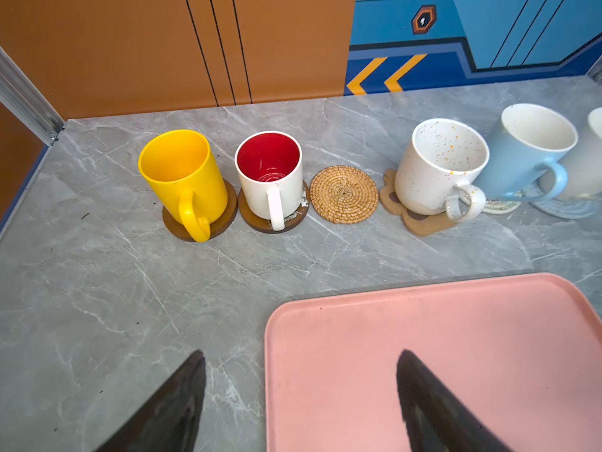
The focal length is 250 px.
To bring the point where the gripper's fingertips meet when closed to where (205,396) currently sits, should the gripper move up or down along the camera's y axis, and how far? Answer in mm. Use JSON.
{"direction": "down", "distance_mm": 118}

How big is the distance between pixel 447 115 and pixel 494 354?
401 mm

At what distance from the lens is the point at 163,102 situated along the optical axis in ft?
1.721

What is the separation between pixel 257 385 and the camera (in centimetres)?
27.5

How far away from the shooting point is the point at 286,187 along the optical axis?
12.16 inches

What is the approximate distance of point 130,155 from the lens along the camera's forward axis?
1.476 ft

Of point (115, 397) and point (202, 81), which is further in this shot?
point (202, 81)

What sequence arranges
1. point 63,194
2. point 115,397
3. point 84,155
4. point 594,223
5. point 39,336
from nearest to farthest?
point 115,397, point 39,336, point 594,223, point 63,194, point 84,155

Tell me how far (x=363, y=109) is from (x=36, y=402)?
24.02 inches

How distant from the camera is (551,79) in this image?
54.7cm

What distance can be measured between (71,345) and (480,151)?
0.533 m

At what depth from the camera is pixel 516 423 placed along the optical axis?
0.253m

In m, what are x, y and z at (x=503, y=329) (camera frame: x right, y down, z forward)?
(0.235, 0.111, 0.295)

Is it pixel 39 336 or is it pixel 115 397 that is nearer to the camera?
pixel 115 397

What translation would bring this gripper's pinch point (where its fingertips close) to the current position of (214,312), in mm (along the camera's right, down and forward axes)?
(-105, 49, 219)

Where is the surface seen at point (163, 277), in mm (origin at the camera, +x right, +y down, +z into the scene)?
(-181, 62, 337)

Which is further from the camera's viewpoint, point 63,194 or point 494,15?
point 494,15

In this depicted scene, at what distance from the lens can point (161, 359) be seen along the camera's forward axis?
11.38 inches

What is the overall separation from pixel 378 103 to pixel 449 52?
0.569ft

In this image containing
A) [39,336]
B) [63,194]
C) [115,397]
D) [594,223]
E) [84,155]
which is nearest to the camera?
[115,397]

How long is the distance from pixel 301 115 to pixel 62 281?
1.465 ft

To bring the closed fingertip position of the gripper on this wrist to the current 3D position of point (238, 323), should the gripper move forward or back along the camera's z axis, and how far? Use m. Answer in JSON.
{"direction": "forward", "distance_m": 0.211}

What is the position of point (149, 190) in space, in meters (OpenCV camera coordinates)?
(-0.244, -0.055, 0.410)

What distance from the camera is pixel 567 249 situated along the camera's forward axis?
1.136 ft

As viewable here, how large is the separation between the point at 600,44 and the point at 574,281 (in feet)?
1.830

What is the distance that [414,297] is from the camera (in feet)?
1.033

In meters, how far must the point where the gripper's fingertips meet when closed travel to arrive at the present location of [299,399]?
0.207
